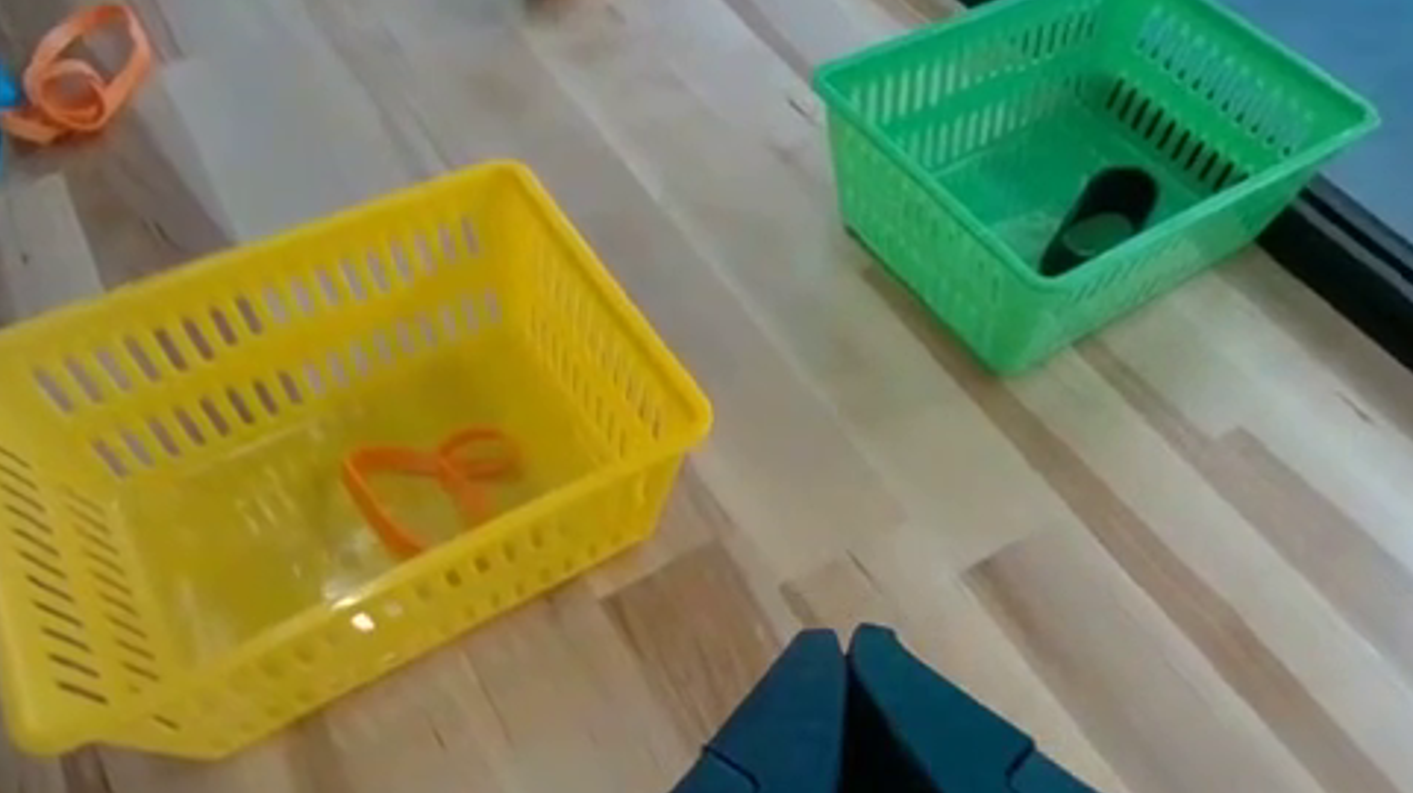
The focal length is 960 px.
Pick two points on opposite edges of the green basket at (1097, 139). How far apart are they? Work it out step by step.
True size ≈ 15.2 cm
Opposite edges: (867, 250), (1255, 29)
Size in pixels = √((1255 − 867)² + (250 − 29)²) = 447 px
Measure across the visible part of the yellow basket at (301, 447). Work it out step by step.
True size ≈ 11.6 cm
Opposite edges: (246, 243), (394, 668)
Size in pixels = √((394 − 246)² + (668 − 243)²) = 450 px
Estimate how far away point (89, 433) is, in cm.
24.8
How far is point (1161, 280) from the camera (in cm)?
31.8
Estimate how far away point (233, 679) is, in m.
0.192
